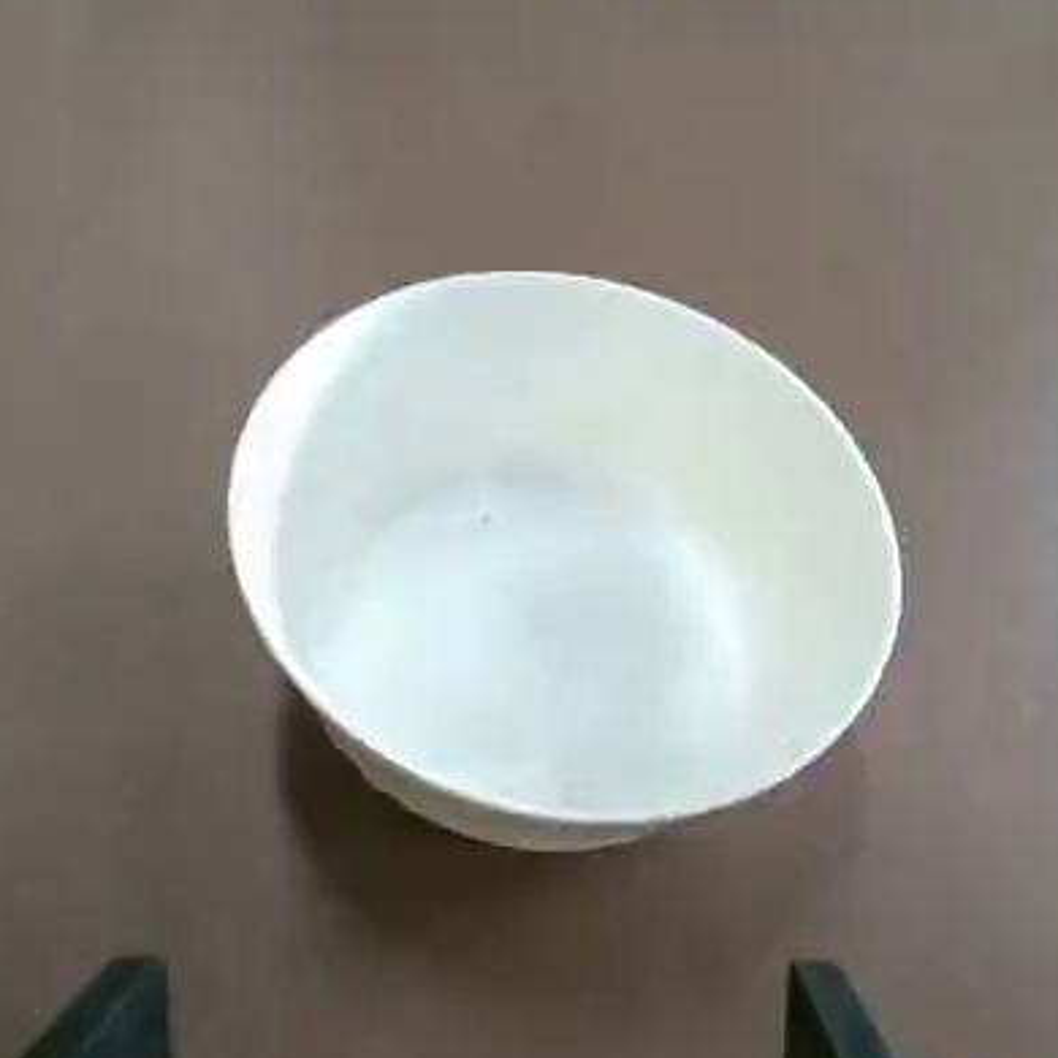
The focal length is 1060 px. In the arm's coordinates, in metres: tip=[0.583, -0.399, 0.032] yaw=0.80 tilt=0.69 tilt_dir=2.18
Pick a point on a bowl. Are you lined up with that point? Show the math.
Bowl: pixel (565, 552)
Where the gripper would land if lowered vertically: (465, 1020)
Offset right in the image: about 0.018 m
Offset up in the image: about 0.101 m
Image right, in the arm's axes = (cos(yaw), sin(yaw)) = (cos(0.80), sin(0.80)) = (0.697, 0.717)
Image up, in the arm's axes = (-sin(yaw), cos(yaw)) = (-0.717, 0.697)
Move = offset right * image right + offset up * image up = 0.018 * (0.697, 0.717) + 0.101 * (-0.717, 0.697) = (-0.060, 0.083) m
Goal = tip + move = (0.583, -0.399) + (-0.060, 0.083) = (0.523, -0.316) m
Distance to move = sqrt((-0.060)^2 + 0.083^2) = 0.102 m
Lined up (within 0.02 m)? 0.102 >= 0.02, so no
